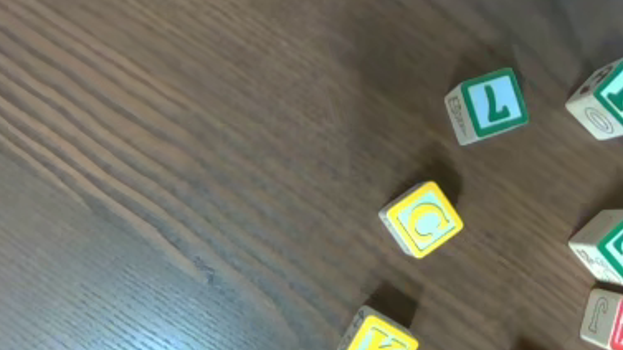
If this photo were printed on thin paper and viewed from the back against a light, which side would the yellow-faced cube near <418, 217> be on, right or left? left
Which way, left or right, should you tell someone standing in front of the camera and facing it to turn so the yellow-faced cube near <418, 217> is straight ahead? left
